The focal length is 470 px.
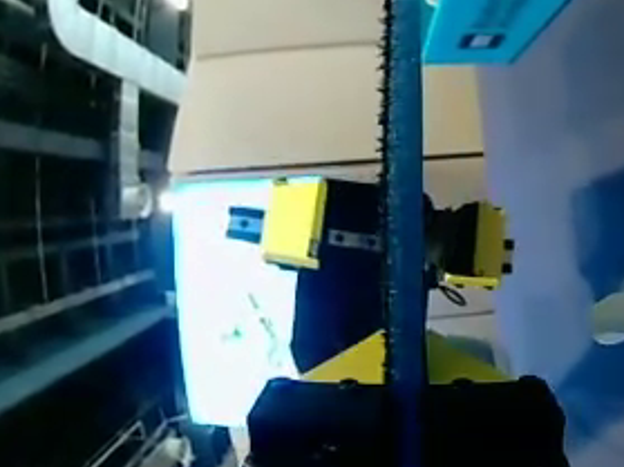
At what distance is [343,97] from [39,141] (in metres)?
4.969

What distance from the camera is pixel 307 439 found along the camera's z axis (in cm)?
7.7

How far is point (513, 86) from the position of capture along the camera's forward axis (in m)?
0.624

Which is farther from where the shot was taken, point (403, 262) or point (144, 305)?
point (144, 305)

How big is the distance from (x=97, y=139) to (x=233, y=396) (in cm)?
566.4

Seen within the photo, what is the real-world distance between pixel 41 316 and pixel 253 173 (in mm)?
5029

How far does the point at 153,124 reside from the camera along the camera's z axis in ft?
23.539

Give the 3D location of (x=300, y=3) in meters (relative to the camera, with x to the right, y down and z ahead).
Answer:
(-0.089, -1.124, 2.133)

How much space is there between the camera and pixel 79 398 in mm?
5808

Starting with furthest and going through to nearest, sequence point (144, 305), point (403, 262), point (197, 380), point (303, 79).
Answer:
1. point (144, 305)
2. point (303, 79)
3. point (197, 380)
4. point (403, 262)

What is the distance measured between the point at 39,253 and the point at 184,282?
469.3 centimetres

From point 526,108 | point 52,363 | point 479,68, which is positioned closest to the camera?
point 526,108

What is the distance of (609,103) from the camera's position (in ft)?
1.151

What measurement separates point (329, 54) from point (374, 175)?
26.18 inches

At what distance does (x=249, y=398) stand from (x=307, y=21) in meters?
1.755

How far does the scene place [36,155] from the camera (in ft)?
17.378

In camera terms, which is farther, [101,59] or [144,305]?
[144,305]

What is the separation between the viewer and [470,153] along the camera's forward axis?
75.00 inches

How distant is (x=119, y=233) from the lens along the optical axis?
699.1 cm

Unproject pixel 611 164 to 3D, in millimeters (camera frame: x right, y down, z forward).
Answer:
(273, -57, 365)

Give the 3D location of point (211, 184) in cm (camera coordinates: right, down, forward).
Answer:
(-41.5, -19.0, 189.4)

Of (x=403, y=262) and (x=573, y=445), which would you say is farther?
(x=573, y=445)

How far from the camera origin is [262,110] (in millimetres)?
2079
